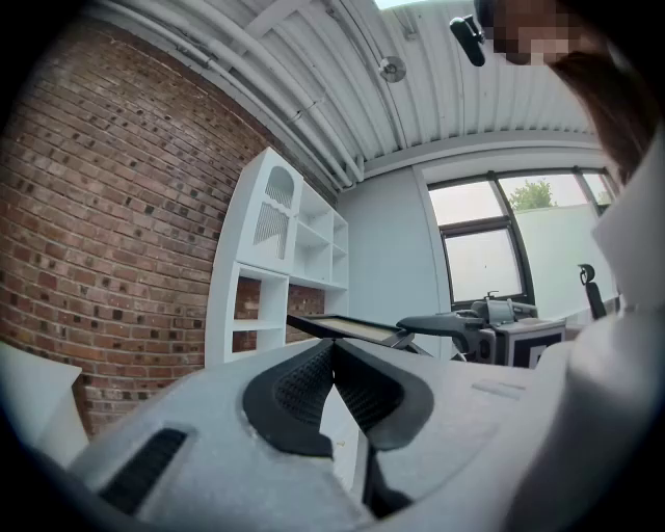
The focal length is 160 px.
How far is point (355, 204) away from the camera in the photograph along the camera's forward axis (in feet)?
6.170

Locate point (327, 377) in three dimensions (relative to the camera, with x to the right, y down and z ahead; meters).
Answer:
(-0.003, 0.079, 0.094)

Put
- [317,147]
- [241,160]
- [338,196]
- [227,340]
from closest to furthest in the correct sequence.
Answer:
1. [227,340]
2. [241,160]
3. [317,147]
4. [338,196]

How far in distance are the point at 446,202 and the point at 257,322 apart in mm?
2253

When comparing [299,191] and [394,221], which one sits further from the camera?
[394,221]

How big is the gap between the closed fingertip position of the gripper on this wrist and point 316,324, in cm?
10.2

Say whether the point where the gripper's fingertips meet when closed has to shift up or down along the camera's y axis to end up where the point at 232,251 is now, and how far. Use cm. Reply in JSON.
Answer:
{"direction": "up", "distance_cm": 10.0}

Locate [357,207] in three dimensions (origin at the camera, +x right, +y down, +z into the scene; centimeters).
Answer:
(31.1, -69.6, 185.3)

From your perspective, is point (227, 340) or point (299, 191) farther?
point (299, 191)

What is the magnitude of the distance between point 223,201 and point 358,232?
1.356 metres

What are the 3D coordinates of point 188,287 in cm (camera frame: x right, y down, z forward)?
(-67.9, 11.2, 58.1)

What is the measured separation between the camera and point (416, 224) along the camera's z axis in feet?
4.780

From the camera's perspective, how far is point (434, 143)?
1378 mm

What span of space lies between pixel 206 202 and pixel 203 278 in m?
0.411

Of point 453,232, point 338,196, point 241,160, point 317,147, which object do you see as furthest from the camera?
point 338,196

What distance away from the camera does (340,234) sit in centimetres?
149.2

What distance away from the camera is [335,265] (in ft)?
4.698

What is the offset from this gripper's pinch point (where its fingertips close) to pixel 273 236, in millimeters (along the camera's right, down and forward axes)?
(-283, -181, 591)

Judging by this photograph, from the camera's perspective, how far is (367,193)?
183.6cm

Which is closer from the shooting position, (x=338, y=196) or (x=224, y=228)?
(x=224, y=228)

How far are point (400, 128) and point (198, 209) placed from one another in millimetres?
2001

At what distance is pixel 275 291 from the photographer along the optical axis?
778 millimetres

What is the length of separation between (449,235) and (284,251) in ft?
5.732

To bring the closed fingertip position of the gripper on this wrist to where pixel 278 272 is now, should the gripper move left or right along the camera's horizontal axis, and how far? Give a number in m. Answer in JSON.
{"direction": "left", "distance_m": 0.262}

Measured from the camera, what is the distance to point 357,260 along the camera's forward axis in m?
1.670

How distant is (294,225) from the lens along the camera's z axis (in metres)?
0.827

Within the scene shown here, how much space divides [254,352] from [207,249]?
0.608m
